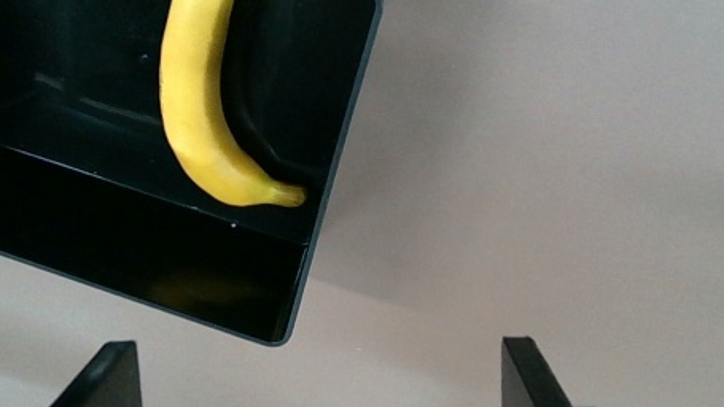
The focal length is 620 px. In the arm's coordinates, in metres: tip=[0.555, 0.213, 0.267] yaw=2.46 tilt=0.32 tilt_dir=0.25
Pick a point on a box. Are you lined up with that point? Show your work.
Box: at (121, 126)
Where the gripper would land: (419, 70)
Gap right in the picture ~ -0.224 m
Gap up in the picture ~ -0.053 m
Picture right, in the arm's axes = (cos(yaw), sin(yaw)) = (cos(2.46), sin(2.46)) = (-0.777, 0.630)
Picture up, in the arm's axes = (-sin(yaw), cos(yaw)) = (-0.630, -0.777)
Move = gap right * picture right + gap up * picture up = -0.224 * (-0.777, 0.630) + (-0.053) * (-0.630, -0.777) = (0.207, -0.100) m
New position = tip + move = (0.555, 0.213) + (0.207, -0.100) = (0.762, 0.113) m
Length of the move = sqrt(0.207**2 + (-0.100)**2) = 0.230 m
Lined up (within 0.02 m)? 0.230 >= 0.02, so no
